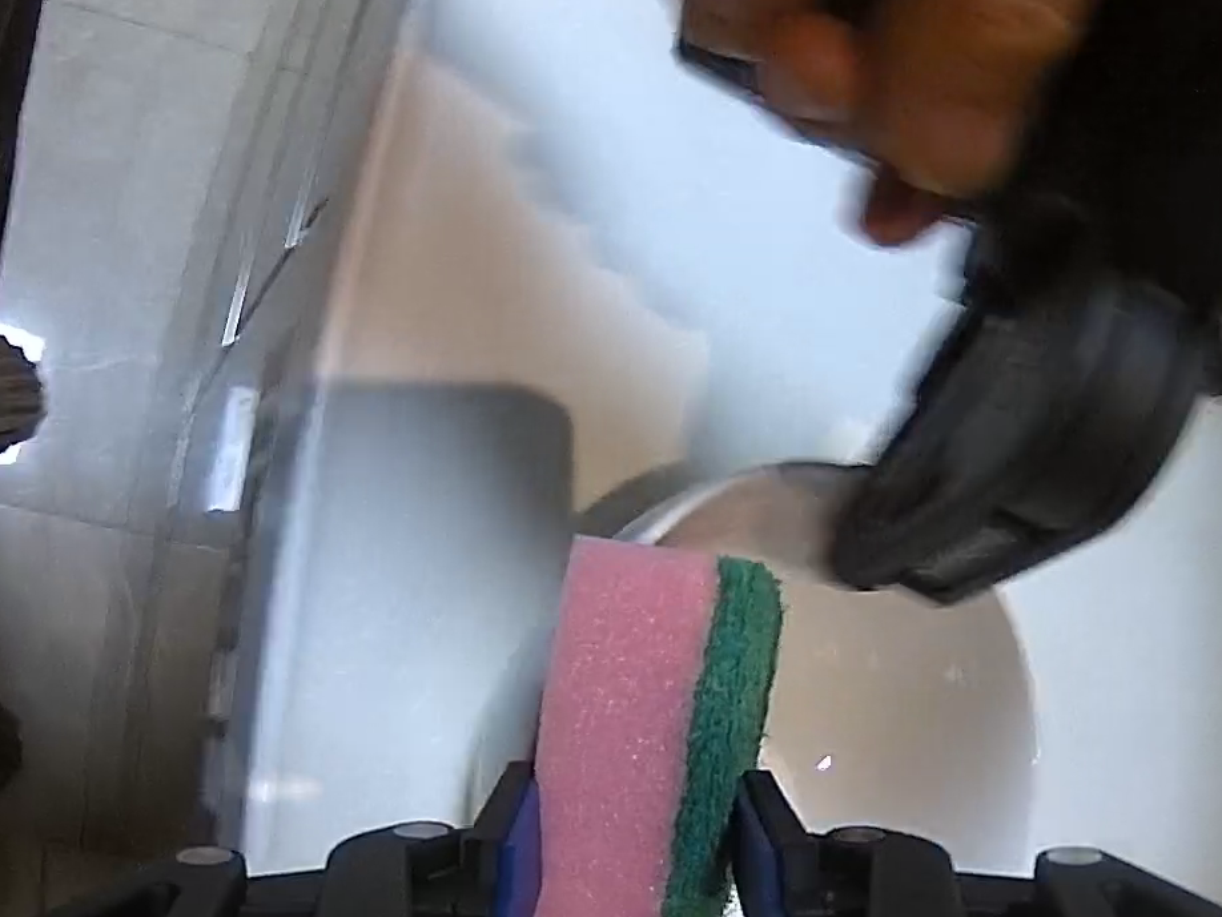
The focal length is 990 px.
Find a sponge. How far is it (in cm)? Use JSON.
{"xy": [654, 756], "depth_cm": 12.9}
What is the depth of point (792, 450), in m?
0.332
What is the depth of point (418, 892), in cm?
9.7
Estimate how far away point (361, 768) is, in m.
0.239
